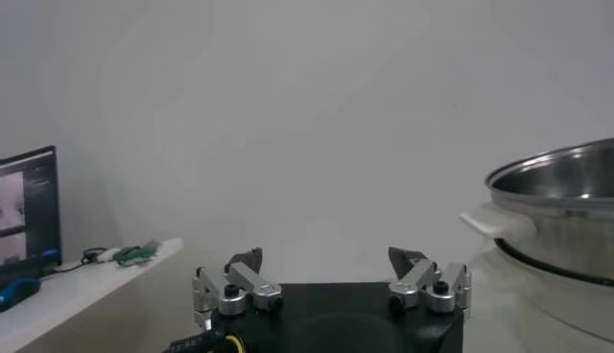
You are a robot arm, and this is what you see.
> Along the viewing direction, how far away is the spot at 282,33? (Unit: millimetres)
around 642 millimetres
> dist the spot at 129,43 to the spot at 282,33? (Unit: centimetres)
around 35.6 centimetres
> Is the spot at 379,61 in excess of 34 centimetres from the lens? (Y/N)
Y
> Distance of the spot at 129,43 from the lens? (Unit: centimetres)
around 70.3 centimetres
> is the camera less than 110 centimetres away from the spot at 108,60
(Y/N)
Y
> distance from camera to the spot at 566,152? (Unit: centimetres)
around 44.4 centimetres
